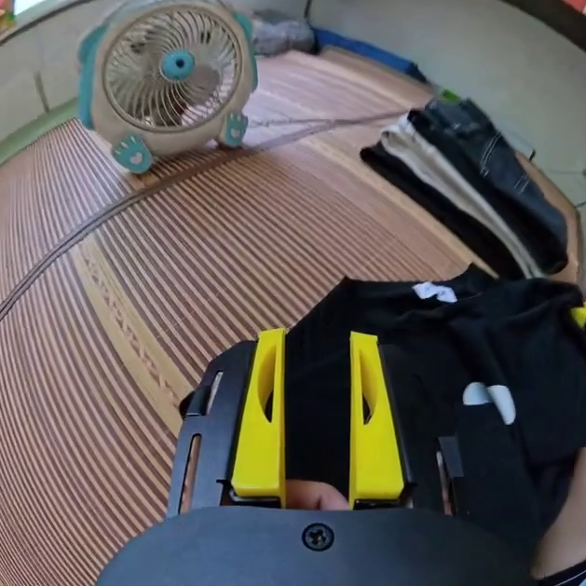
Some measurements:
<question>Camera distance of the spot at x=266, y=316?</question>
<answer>25.2 centimeters</answer>
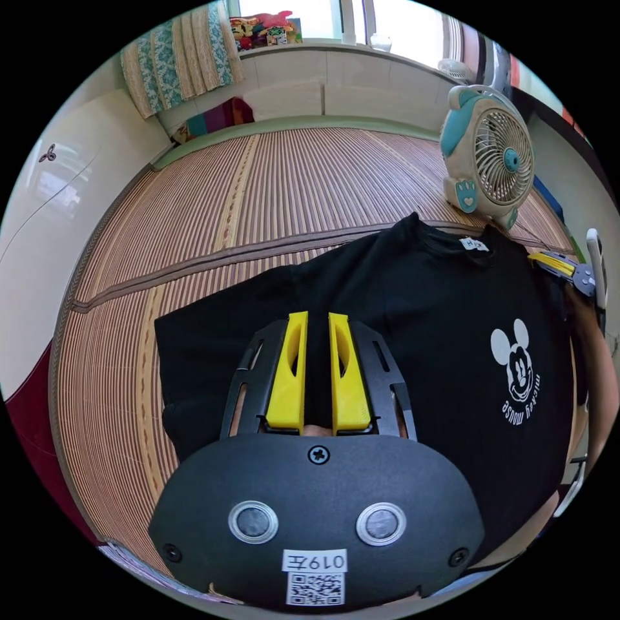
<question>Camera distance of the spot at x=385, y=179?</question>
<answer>28.7 centimeters</answer>
